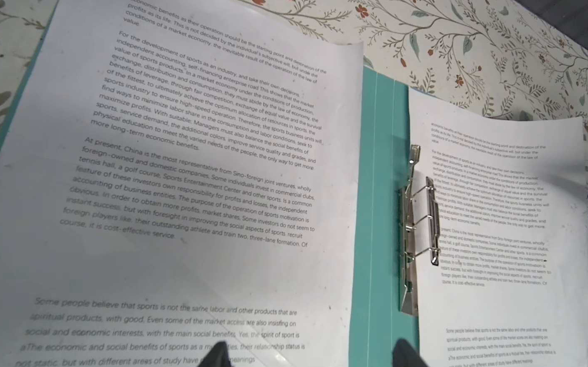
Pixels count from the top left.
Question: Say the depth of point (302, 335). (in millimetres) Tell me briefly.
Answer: Approximately 181 millimetres.

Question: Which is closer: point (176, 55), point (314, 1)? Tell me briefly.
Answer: Closer: point (176, 55)

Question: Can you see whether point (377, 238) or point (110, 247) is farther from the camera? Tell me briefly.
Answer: Point (377, 238) is more distant.

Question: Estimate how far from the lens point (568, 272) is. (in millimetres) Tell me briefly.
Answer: About 301 millimetres.

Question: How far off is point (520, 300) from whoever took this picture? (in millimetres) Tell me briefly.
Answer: Approximately 261 millimetres.

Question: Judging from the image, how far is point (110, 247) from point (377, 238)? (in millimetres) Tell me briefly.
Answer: Roughly 181 millimetres in a straight line.

